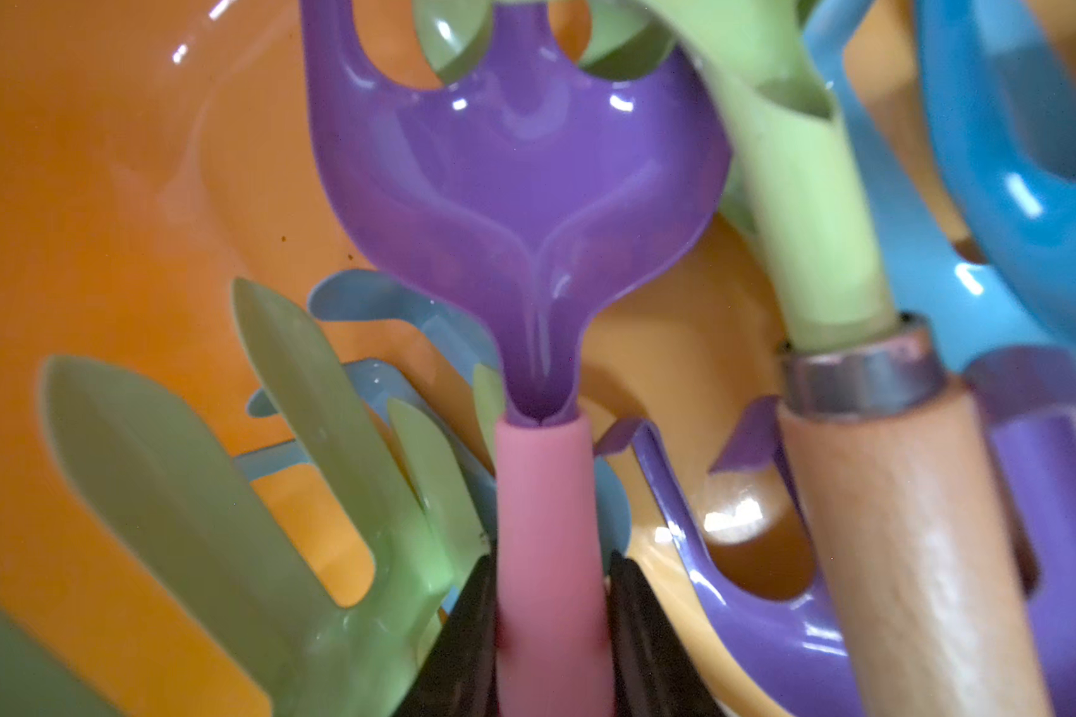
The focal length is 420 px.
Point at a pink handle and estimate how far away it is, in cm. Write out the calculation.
Location: (553, 634)
Edges: (497, 572), (601, 571)
Size in pixels = sqrt((601 - 497)**2 + (572 - 571)**2) = 104 px
Real size ~ 2.0 cm
Depth = focal length * real size / size in pixels = 420 * 2.0 / 104 = 8.1 cm
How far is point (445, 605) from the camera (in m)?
0.116
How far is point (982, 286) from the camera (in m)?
0.073
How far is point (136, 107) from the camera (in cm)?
9.5
